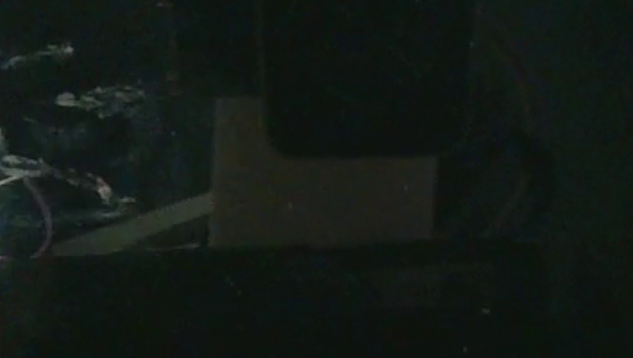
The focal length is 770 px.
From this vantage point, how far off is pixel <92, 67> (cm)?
Somewhere near 8.6cm.

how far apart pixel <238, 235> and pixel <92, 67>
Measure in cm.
About 2.4cm, straight-line.

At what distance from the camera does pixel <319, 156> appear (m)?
Its depth is about 0.087m.

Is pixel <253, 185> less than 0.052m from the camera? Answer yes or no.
no

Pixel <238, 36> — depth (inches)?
Depth: 3.4in.

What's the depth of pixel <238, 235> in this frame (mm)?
88mm, roughly.

